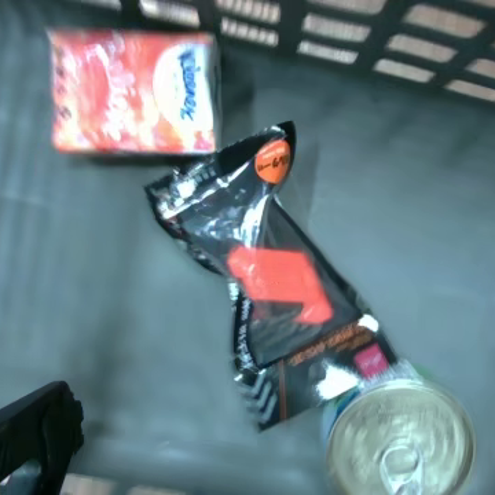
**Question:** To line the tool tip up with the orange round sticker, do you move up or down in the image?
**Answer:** up

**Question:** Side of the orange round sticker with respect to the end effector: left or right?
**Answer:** left

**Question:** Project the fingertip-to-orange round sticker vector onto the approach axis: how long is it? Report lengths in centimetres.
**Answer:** 13.0 cm

